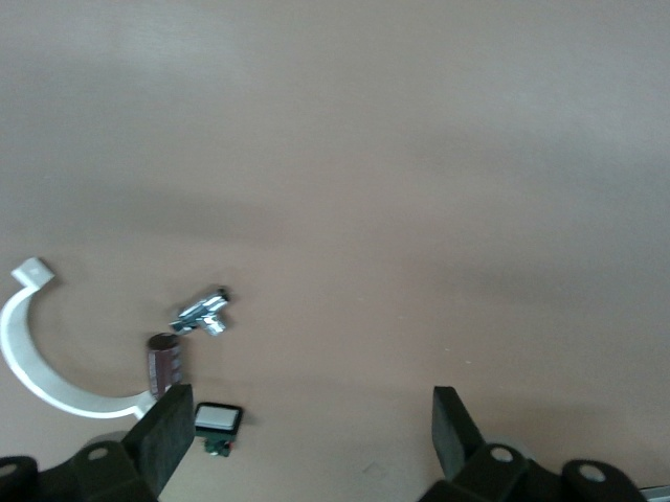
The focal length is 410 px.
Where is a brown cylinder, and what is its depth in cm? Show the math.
Position in the image: (163, 360)
Edges: (148, 367), (180, 364)
Size in pixels = √((180 - 148)² + (367 - 364)²) = 32 px
Actual size ≈ 2.9 cm
Distance = focal length · actual size / size in pixels = 410 · 2.9 / 32 = 37.2 cm
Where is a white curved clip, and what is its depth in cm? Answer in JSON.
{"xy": [24, 360], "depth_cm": 41.1}
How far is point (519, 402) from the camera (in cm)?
41.7
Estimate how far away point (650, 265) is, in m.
0.36
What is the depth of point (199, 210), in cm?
35.9
